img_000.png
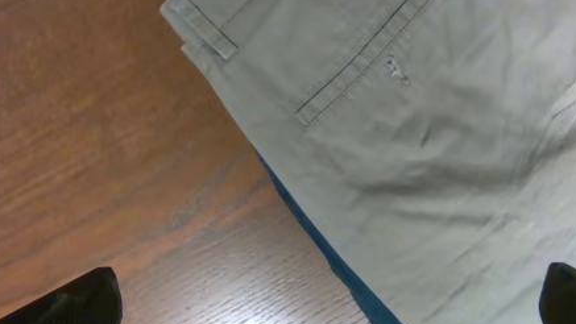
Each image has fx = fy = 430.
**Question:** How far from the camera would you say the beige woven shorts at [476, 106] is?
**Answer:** 27.1 centimetres.

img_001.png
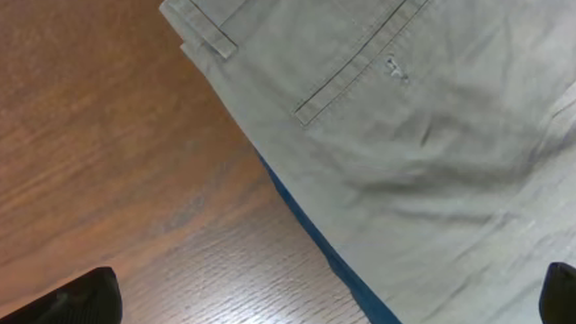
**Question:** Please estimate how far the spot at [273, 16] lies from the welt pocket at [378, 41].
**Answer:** 6.8 centimetres.

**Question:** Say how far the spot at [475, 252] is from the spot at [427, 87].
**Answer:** 11.6 centimetres.

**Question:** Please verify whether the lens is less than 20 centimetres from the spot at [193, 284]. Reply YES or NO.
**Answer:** NO.

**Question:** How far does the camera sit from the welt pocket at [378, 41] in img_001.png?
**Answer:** 26.5 centimetres.

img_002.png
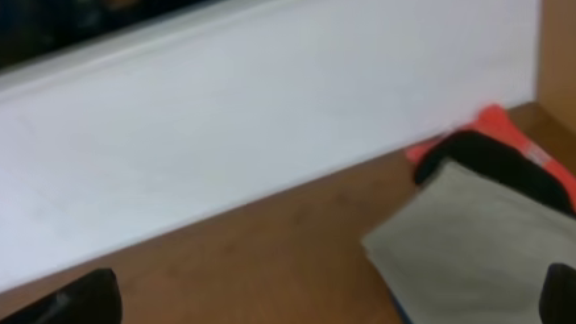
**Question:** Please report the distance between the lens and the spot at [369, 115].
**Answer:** 80.2 centimetres.

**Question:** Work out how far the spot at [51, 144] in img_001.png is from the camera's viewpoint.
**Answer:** 29.4 centimetres.

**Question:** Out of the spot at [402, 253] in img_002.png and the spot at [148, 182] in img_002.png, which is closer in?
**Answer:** The spot at [402, 253] in img_002.png.

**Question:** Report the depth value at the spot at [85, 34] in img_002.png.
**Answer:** 75.6 centimetres.

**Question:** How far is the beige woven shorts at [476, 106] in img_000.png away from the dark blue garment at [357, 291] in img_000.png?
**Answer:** 15.1 centimetres.

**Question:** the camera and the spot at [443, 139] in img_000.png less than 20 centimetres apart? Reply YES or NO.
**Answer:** NO.

